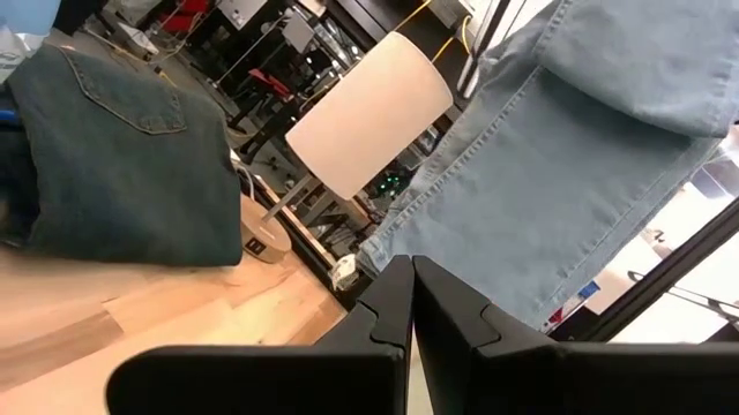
the dark denim garment seen at [121, 148] sideways distance from gripper = left by 25.5 cm
